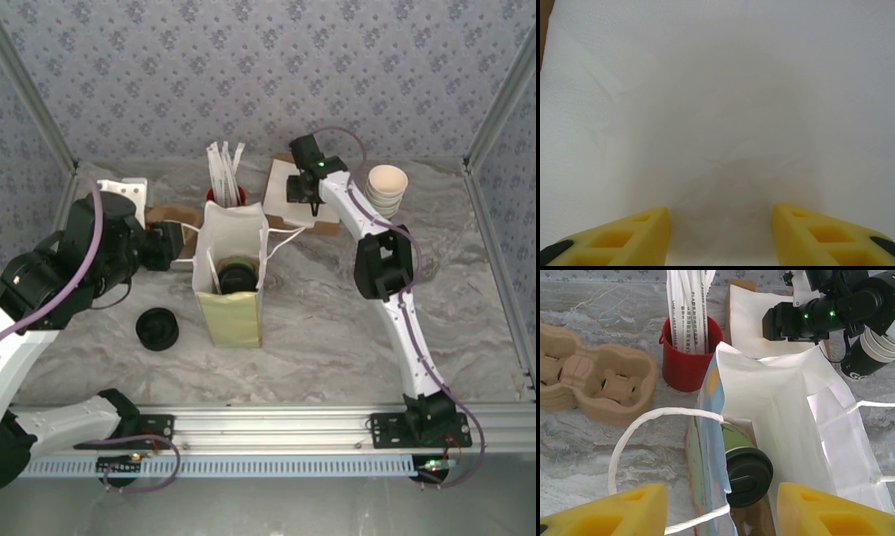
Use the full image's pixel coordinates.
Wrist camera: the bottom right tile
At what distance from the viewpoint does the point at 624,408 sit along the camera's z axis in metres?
0.386

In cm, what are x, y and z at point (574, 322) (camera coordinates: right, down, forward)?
(-28.3, -15.9, 54.7)

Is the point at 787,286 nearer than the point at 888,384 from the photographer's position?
No

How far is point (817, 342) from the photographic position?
0.499 meters

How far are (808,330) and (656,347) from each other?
29.1 cm

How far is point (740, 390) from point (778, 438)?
3.39 inches

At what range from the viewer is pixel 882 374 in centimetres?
64.9

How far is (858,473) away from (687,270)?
351mm

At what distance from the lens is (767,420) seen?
1.351ft

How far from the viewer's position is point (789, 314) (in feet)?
1.576

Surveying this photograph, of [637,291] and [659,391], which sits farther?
[637,291]

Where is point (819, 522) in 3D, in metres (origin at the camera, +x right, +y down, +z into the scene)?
(0.024, 0.028, 0.066)

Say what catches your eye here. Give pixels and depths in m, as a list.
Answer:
- marbled grey table (557, 456): 0.435 m
- moulded pulp carrier (571, 374): 0.381 m
- paper bag (793, 413): 0.337 m

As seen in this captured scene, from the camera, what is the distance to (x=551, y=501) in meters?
0.407

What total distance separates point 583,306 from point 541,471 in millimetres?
337

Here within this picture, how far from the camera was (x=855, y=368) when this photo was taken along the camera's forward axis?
0.583m

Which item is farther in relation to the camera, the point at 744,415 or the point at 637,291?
the point at 637,291

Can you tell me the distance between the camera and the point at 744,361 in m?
0.277
